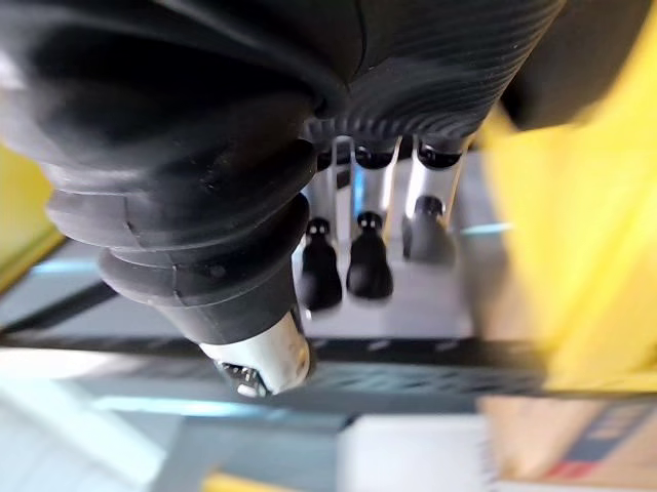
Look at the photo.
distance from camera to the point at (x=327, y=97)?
Approximately 2.5 in.
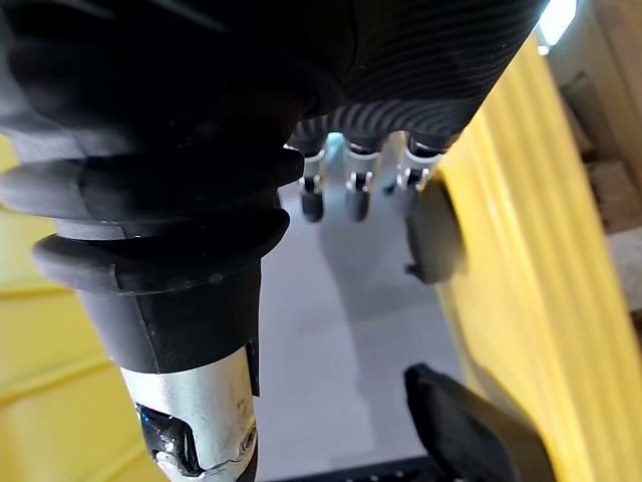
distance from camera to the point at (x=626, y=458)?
Approximately 8.1 in.
